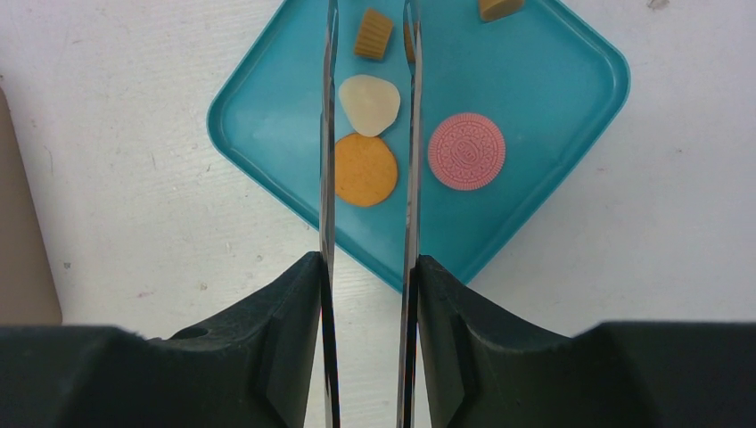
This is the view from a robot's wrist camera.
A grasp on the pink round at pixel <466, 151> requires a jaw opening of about 44 mm.
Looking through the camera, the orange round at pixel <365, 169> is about 227 mm away.
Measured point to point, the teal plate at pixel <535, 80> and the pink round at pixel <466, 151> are 57 mm apart.
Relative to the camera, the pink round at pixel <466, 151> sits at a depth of 224 mm.
